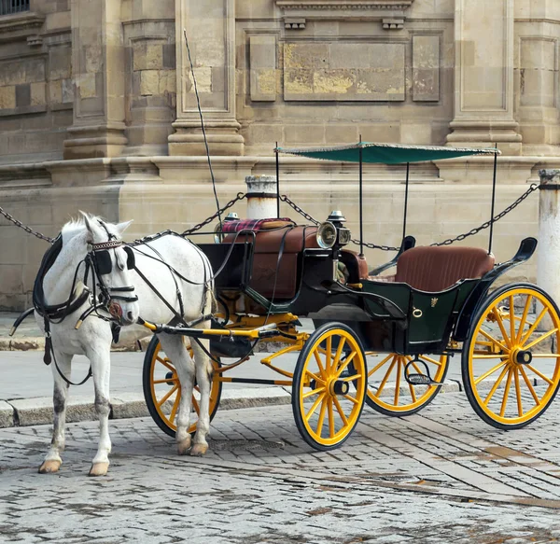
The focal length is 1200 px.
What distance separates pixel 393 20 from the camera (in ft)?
55.7

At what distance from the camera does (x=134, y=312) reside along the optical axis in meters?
7.11

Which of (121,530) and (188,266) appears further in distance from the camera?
(188,266)

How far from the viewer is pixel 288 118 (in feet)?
56.0

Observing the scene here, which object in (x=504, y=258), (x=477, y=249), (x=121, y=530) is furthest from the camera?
(x=504, y=258)

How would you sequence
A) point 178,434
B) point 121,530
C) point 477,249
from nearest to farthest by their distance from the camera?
point 121,530 → point 178,434 → point 477,249

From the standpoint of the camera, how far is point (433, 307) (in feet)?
29.2

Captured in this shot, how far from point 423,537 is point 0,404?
4.82m

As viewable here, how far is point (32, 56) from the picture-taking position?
61.7ft

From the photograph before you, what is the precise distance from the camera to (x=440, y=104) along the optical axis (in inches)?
675

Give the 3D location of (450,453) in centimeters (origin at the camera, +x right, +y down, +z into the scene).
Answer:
(112, 119, 784)

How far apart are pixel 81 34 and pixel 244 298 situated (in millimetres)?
10049

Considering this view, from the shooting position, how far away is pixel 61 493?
6.52m

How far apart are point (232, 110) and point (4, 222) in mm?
4207

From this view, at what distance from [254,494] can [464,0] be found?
1199 centimetres

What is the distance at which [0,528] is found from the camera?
5.66 meters

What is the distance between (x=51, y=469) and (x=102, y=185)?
33.9ft

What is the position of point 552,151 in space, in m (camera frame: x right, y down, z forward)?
(3.94, -1.74, 17.33)

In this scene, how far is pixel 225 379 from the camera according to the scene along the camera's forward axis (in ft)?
27.3

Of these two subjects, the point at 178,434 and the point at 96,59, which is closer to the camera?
the point at 178,434

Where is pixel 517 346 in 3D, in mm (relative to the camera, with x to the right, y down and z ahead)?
(1812, 570, 9133)

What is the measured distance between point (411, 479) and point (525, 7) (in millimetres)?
11778

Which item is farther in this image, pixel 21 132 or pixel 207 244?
pixel 21 132
